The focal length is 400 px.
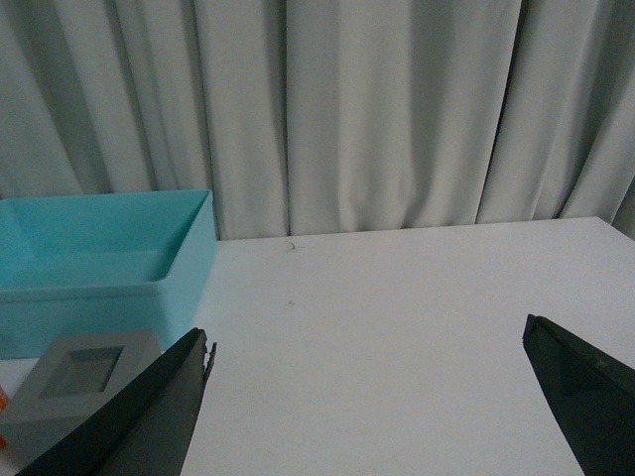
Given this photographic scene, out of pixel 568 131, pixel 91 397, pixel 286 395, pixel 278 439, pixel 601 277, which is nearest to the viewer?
pixel 91 397

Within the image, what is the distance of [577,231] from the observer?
65.8 centimetres

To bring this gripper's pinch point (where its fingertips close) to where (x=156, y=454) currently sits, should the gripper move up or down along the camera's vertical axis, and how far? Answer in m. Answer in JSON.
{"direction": "down", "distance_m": 0.018}

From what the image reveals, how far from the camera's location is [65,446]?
0.06 meters

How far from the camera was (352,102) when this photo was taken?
1.806 feet

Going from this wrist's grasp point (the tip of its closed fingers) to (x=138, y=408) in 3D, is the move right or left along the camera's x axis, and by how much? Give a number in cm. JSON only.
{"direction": "left", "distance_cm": 4.0}

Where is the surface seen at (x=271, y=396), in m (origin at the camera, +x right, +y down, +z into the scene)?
(-0.047, 0.156, 0.400)

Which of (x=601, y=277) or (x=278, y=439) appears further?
(x=601, y=277)

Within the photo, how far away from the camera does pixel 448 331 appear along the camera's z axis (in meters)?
0.47

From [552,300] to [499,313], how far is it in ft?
0.26

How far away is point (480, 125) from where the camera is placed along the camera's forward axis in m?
0.58

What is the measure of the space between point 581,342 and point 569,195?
0.71 m

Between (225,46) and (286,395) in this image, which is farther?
(225,46)

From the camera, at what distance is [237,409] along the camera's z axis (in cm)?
38.7

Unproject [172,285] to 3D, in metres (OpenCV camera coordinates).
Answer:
(-0.153, 0.044, 0.413)

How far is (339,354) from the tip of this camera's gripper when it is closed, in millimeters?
361

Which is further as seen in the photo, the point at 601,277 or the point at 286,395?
the point at 601,277

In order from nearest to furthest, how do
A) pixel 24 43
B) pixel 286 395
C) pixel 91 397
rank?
pixel 91 397 → pixel 286 395 → pixel 24 43

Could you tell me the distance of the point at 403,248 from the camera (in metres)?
0.63

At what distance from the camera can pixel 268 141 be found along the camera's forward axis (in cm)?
58.5

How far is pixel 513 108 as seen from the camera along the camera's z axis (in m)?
0.57

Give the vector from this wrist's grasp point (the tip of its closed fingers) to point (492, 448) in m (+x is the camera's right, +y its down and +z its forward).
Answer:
(0.146, 0.160, 0.245)

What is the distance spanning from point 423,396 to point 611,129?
0.51 meters

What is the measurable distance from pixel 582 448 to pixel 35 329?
0.50 metres

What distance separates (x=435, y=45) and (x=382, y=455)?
0.50 m

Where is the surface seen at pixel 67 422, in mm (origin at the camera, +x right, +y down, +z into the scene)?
(-192, 138, 300)

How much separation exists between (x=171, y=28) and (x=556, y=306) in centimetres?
59.7
